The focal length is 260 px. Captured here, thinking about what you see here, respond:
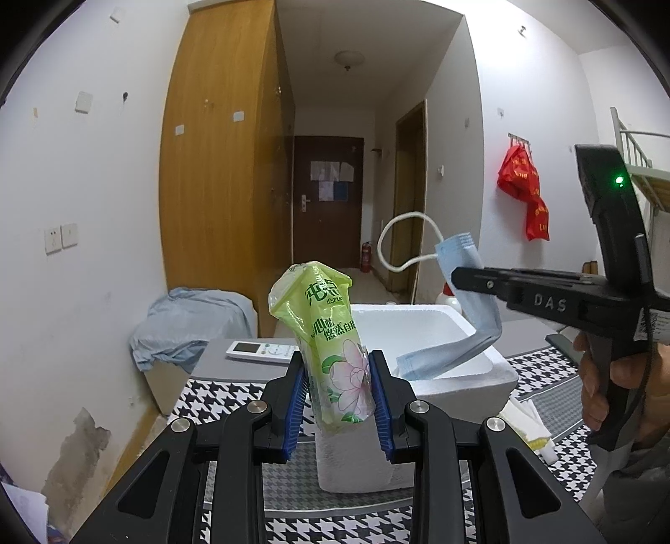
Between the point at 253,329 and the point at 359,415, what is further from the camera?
the point at 253,329

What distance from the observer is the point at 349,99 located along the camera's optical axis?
2919mm

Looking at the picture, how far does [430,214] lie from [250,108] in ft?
5.02

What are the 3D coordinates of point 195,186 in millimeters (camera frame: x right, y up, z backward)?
(-770, 567, -1167)

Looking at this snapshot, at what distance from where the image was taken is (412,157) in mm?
2473

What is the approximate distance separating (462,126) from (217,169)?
1527mm

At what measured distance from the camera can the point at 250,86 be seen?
100.6cm

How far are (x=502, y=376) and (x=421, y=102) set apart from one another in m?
2.40

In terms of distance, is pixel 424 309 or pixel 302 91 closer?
pixel 424 309

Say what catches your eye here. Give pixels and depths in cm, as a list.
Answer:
- green tissue pack [331, 335]: 9.8 cm
- blue face mask [465, 310]: 20.0 cm

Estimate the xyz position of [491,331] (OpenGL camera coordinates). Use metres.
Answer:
(0.123, -0.032, -0.177)

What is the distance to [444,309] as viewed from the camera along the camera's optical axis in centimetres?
32.1

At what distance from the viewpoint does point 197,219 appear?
4.045ft

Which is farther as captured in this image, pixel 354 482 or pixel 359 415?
pixel 354 482

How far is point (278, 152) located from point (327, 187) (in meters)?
1.65

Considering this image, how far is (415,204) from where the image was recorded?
8.338 feet

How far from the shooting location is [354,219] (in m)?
3.80

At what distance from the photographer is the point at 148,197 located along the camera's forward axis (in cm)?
103.9
